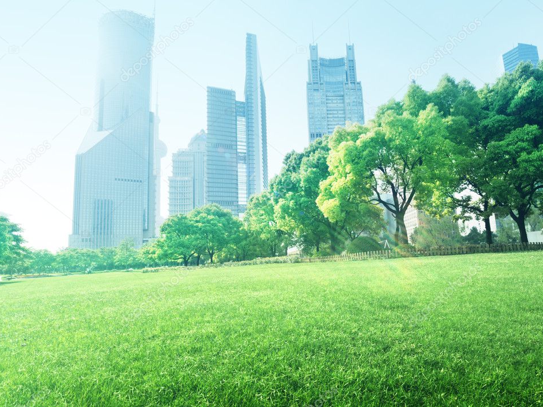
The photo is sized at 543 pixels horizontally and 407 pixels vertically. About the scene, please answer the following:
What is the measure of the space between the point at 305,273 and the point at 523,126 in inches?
837

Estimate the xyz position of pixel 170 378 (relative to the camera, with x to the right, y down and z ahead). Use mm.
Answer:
(-970, 1682, 2792)

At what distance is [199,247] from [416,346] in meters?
44.6

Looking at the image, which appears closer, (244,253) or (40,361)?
(40,361)

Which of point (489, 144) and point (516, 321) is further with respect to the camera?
point (489, 144)

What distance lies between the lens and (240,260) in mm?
49069

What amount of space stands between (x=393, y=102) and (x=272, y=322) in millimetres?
28258

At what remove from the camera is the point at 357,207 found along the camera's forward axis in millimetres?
29441

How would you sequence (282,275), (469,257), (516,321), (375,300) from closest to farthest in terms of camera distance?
(516,321), (375,300), (282,275), (469,257)

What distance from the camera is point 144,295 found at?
8843mm

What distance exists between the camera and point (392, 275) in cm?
1033

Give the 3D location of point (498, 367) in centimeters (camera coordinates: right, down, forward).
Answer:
(225, 163, 290)

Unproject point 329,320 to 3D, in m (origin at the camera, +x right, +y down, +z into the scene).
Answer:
(0.91, 1.82, 4.55)

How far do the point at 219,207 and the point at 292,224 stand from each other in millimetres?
24660

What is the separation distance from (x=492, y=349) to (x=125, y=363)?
408cm

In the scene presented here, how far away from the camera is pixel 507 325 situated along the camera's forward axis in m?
4.00

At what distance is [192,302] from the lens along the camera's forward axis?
265 inches

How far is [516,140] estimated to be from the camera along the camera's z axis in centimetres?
2112

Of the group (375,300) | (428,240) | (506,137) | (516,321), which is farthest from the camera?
(428,240)

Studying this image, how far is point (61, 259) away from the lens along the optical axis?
79639 millimetres

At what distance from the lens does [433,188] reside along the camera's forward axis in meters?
23.9

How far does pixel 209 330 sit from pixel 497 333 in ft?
12.5

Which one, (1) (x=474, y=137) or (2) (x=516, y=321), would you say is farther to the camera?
(1) (x=474, y=137)
